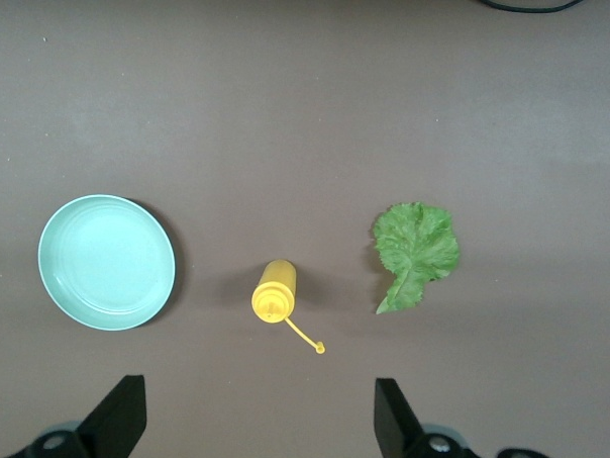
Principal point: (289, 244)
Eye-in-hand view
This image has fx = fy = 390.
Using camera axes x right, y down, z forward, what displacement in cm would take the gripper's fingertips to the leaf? (19.2, -5.4, 38.4)
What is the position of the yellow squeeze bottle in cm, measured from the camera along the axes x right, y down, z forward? (-1.6, 5.6, 42.5)
